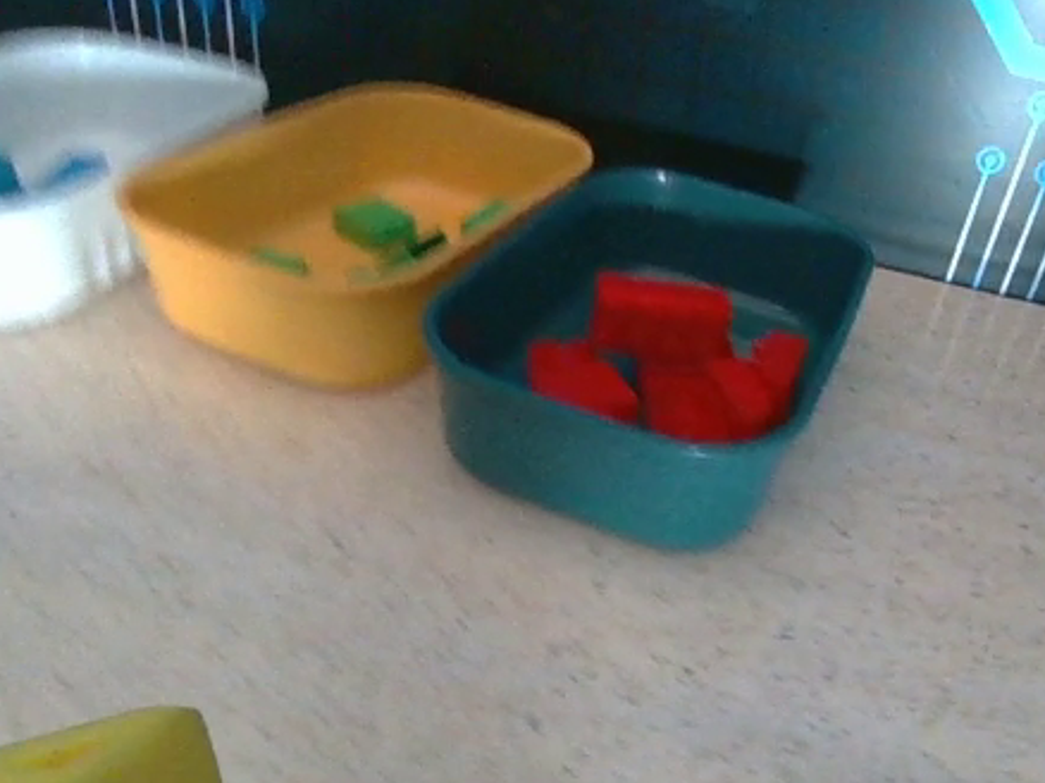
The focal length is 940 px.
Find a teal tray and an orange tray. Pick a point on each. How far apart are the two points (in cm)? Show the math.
Teal tray: at (795, 270), depth ≈ 53.3 cm
Orange tray: at (256, 270), depth ≈ 39.5 cm
Gap in the image plane ≈ 24.9 cm
Depth gap = 53.3 - 39.5 = 13.8 cm
Straight-line distance = √(gap in the image plane² + depth gap²) = √(24.9² + 13.8²) = 28.5 cm
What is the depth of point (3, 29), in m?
0.68
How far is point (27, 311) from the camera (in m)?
0.44
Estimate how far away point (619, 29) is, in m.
0.59
